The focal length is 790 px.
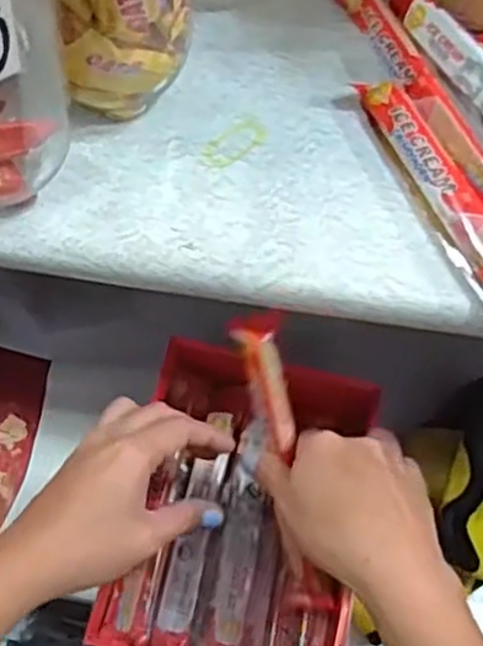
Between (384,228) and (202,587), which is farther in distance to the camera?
(202,587)

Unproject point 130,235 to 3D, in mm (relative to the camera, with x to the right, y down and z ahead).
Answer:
(-62, -49, 431)

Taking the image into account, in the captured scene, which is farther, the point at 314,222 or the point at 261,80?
the point at 261,80

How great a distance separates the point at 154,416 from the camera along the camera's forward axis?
17.68 inches

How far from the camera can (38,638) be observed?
637mm

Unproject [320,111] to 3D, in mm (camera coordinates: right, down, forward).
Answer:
(44, -127, 485)

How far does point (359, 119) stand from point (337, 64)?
46 mm

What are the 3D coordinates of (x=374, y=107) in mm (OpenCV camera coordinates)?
(74, -124, 474)

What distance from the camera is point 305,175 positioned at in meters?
0.462

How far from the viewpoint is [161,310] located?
0.607 meters

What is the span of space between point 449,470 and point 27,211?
1.063ft

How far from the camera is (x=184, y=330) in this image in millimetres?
599

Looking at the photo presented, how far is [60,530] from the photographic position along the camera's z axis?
15.20 inches

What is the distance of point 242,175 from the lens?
457 mm

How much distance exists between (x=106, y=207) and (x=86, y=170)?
0.094 feet

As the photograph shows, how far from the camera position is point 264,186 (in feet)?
1.496

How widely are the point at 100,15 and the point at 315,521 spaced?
0.275 metres

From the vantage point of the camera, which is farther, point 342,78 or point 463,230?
point 342,78

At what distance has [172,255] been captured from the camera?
0.428 metres

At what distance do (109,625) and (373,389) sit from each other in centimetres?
22.8

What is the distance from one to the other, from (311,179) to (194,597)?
0.266 m
